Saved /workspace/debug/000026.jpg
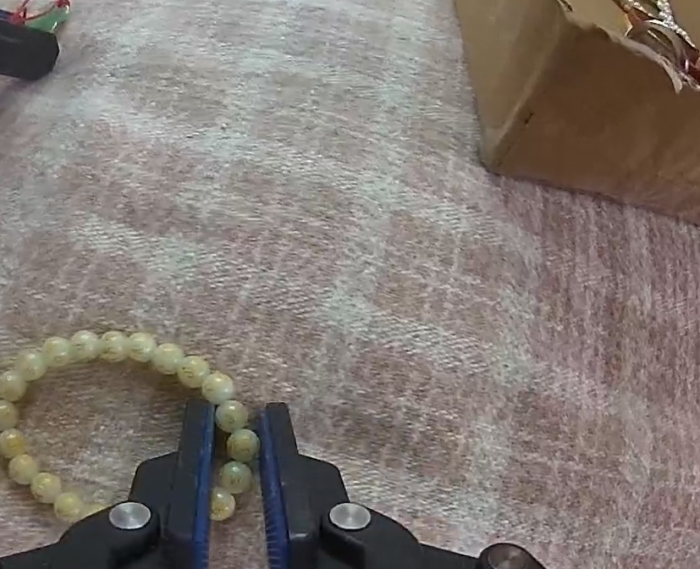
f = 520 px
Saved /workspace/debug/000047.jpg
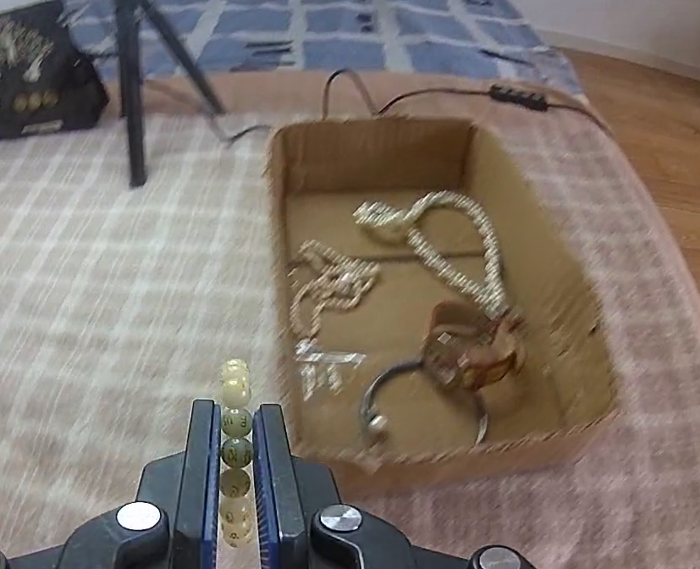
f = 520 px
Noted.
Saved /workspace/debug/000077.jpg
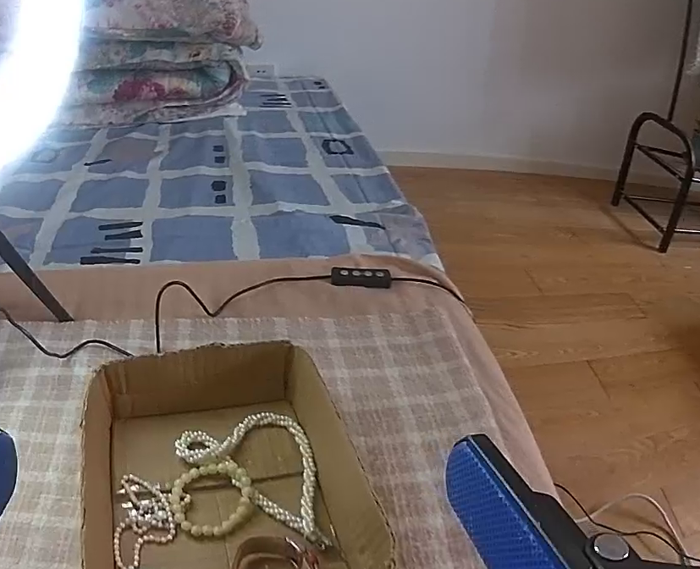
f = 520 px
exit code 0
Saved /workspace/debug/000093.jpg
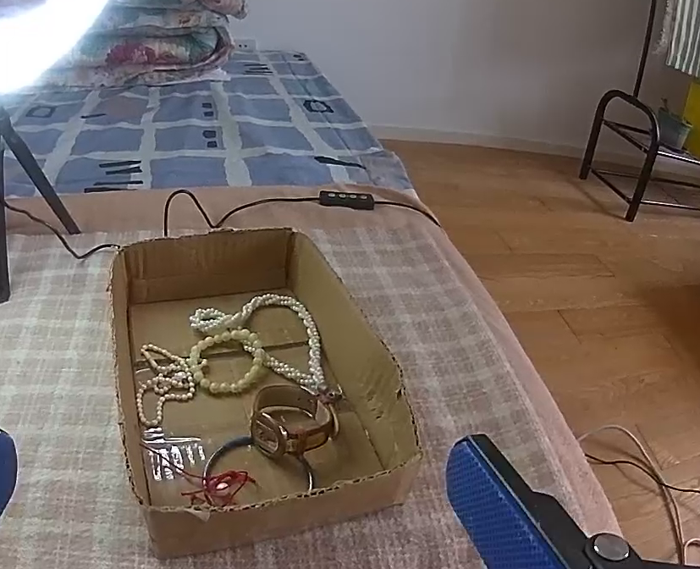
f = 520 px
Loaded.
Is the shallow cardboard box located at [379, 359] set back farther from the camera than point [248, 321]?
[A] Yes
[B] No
B

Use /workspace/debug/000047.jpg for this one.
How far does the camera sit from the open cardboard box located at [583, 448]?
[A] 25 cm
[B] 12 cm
A

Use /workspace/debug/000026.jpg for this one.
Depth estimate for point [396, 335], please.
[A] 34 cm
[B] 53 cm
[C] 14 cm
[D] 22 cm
C

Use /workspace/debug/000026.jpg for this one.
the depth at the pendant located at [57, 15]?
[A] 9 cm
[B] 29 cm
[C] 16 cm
C

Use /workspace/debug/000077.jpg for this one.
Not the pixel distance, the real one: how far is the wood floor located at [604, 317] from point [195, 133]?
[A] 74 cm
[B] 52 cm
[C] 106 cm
C

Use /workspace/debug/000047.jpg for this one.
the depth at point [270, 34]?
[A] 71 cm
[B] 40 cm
A

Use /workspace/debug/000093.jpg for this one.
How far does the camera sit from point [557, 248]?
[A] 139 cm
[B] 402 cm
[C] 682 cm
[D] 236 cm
A

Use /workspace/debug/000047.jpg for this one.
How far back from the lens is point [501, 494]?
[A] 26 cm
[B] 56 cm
A

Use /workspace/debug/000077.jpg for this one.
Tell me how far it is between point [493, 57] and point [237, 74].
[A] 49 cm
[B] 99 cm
B

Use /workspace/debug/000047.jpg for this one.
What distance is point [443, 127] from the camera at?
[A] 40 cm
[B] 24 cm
A

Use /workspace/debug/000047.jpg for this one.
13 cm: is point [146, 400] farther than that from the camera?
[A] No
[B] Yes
B

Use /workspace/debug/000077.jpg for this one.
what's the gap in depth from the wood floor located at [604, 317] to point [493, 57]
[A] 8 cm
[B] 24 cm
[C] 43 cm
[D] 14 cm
C

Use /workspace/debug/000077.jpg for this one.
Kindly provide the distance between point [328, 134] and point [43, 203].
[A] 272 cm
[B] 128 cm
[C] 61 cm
C

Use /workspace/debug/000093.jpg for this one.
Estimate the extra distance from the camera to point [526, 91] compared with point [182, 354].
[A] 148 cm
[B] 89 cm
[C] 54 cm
A

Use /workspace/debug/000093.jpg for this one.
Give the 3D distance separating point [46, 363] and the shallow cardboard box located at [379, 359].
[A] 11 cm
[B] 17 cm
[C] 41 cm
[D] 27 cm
D

